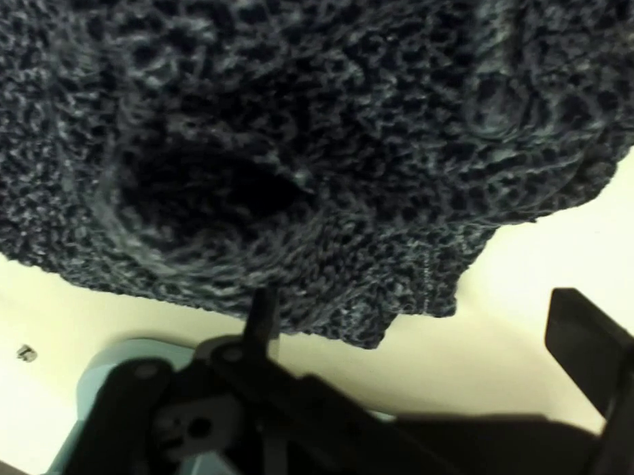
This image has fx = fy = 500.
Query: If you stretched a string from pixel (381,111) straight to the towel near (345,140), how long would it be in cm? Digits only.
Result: 2.3
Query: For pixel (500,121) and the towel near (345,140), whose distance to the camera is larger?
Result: towel near (345,140)
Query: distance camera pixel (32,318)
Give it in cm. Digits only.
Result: 47.0
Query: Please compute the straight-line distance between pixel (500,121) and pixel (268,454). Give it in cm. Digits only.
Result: 16.6
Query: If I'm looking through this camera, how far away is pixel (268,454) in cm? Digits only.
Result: 9.7
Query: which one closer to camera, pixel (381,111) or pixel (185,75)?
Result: pixel (185,75)
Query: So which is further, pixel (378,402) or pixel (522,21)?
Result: pixel (378,402)
